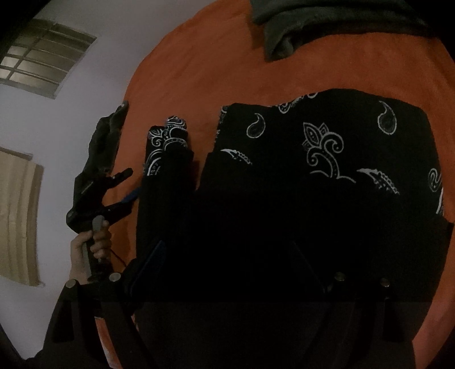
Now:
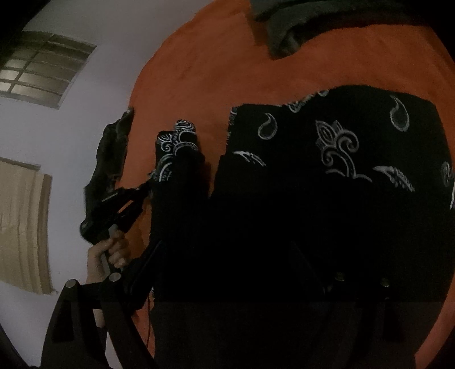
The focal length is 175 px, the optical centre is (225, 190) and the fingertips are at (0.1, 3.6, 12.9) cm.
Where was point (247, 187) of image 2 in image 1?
[232, 183]
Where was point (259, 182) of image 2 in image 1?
[244, 179]
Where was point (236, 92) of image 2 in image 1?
[229, 93]
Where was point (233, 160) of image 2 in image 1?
[220, 157]
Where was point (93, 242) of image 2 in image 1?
[77, 232]
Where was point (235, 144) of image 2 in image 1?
[223, 142]
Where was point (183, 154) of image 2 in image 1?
[172, 150]
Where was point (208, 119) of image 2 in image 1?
[200, 118]
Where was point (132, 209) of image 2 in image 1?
[121, 202]
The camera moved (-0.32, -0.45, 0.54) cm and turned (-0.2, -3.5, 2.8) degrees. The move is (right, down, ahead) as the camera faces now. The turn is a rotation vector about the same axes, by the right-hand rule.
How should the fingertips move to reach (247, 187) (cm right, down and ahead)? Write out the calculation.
Same point in image 1: (232, 183)
Lens distortion: small
Without the rotation = (232, 183) rotated by (0.2, 3.5, -2.8) degrees = (242, 182)
Disparity in x = 242 - 247 = -5 px, too small to triangulate
Depth ~ 15.1 cm
Right of the camera = (x - centre x) * depth / focal length = (247 - 225) * 15.1 / 175 = 1.9 cm
Down from the camera = (y - centre y) * depth / focal length = (187 - 190) * 15.1 / 175 = -0.3 cm
From the fingertips = (right, down, depth) - fingertips = (1.9, -0.3, 15.1) - (0.1, 3.6, 12.9) = (1.8, -3.9, 2.2) cm
Would the fingertips close on that exact spot? no
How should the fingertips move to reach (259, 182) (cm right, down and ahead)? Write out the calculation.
Same point in image 1: (244, 179)
Lens distortion: small
Without the rotation = (244, 179) rotated by (0.2, 3.5, -2.8) degrees = (254, 177)
Disparity in x = 254 - 259 = -5 px, too small to triangulate
Depth ~ 14.7 cm
Right of the camera = (x - centre x) * depth / focal length = (259 - 225) * 14.7 / 175 = 2.9 cm
Down from the camera = (y - centre y) * depth / focal length = (182 - 190) * 14.7 / 175 = -0.7 cm
From the fingertips = (right, down, depth) - fingertips = (2.9, -0.7, 14.7) - (0.1, 3.6, 12.9) = (2.8, -4.3, 1.8) cm
Would the fingertips close on that exact spot? no
